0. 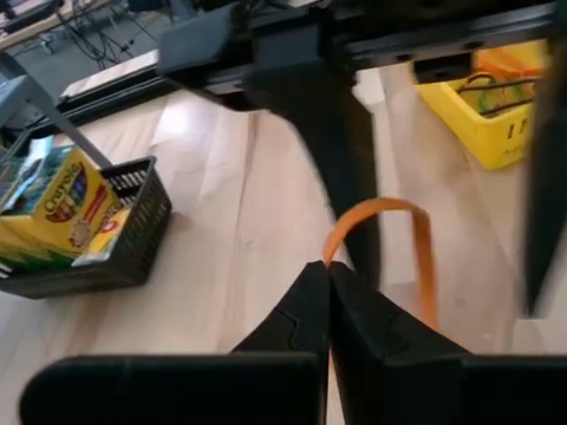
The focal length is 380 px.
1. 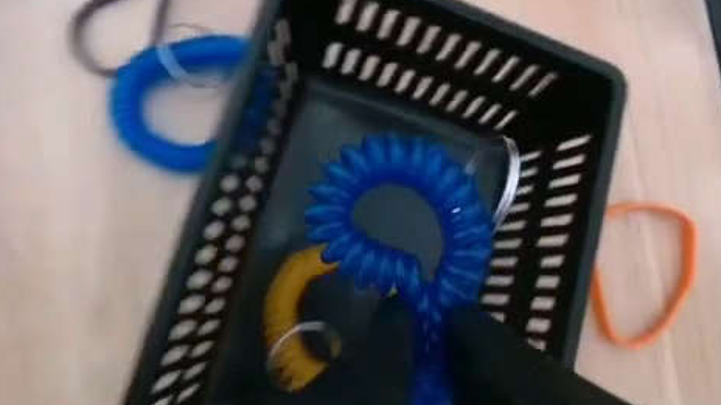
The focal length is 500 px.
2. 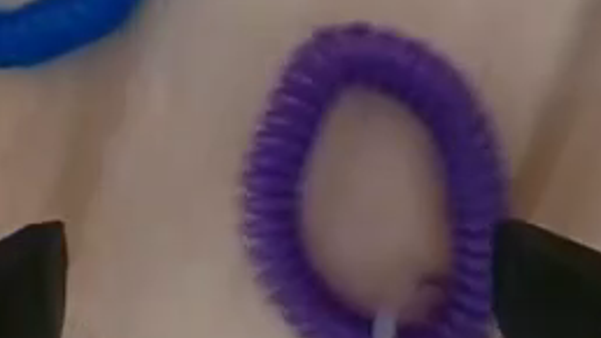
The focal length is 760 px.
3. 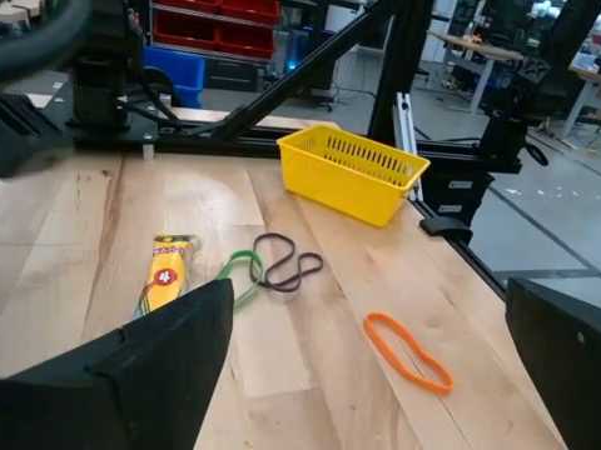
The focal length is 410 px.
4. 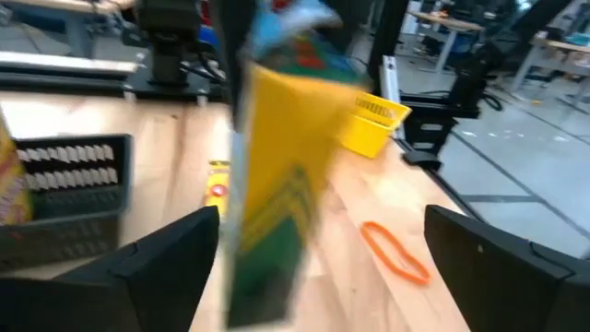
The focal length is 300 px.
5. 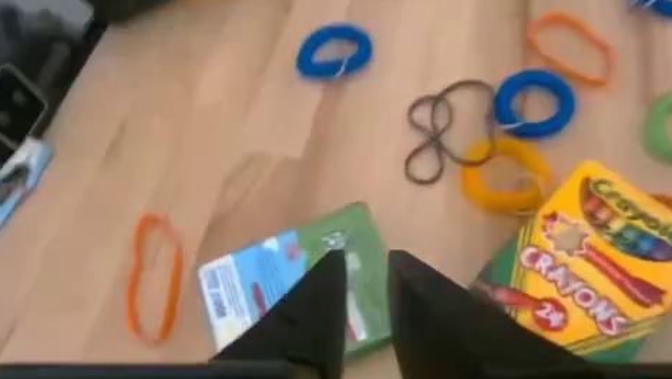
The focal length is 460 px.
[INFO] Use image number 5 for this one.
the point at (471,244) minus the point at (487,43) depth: -7 cm.
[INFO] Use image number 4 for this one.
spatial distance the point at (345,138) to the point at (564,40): 539 cm.
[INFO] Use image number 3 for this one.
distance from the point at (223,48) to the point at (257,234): 342 cm.
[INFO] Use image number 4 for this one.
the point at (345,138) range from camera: 43 cm.
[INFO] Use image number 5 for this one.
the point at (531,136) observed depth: 29 cm.
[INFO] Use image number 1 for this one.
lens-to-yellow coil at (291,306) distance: 17 cm.
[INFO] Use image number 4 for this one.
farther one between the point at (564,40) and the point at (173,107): The point at (564,40).
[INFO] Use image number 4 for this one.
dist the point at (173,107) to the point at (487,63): 60 cm.
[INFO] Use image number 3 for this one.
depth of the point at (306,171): 44 cm.
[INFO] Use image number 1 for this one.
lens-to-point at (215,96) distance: 19 cm.
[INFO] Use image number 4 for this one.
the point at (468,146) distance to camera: 257 cm.
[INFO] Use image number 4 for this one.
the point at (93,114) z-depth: 41 cm.
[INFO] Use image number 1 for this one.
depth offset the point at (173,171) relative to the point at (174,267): 5 cm.
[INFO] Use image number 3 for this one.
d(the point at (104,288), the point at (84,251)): 5 cm.
